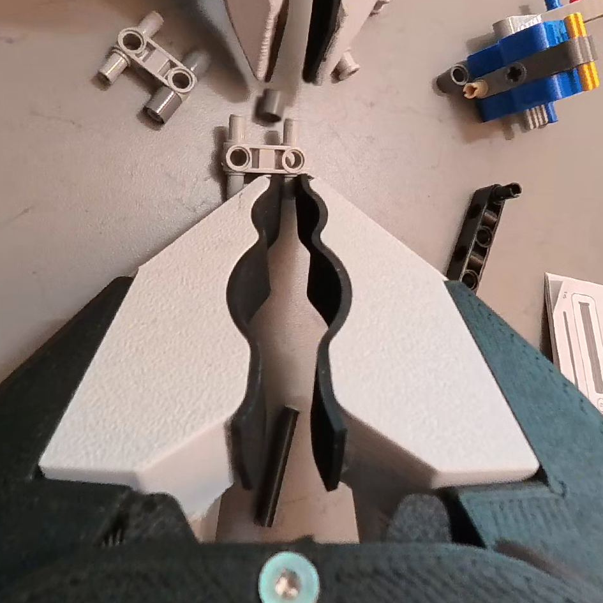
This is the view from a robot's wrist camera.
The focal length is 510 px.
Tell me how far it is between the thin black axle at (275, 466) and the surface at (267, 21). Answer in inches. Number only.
4.6

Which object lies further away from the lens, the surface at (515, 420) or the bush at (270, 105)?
bush at (270, 105)

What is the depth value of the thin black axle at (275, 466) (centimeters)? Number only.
14.8

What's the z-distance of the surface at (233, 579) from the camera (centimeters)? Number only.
5.4

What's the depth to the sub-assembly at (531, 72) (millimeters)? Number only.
153

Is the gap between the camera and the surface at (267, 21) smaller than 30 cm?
Yes

